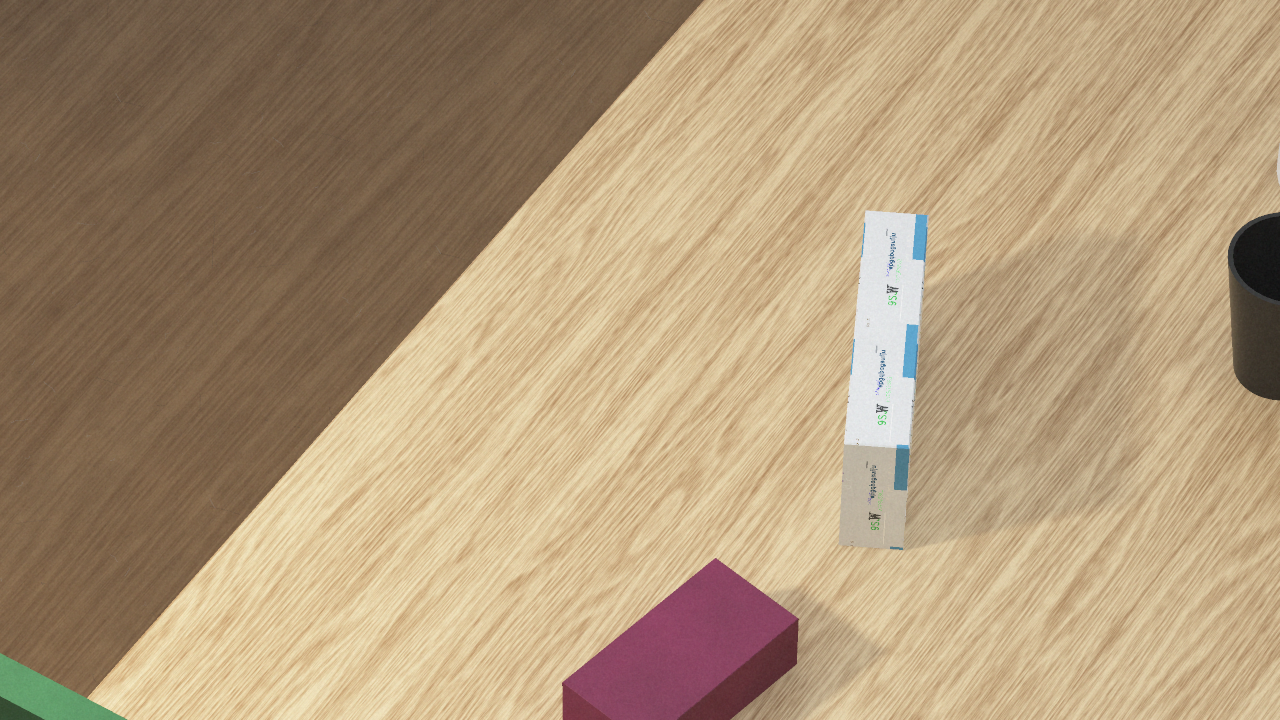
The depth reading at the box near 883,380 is 10.4 feet.
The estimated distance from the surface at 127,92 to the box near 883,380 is 4.6 feet.
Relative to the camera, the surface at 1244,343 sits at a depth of 10.6 feet.
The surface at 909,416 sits 10.3 feet from the camera.
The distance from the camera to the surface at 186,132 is 14.5 feet.
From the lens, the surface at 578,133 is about 14.5 feet away.
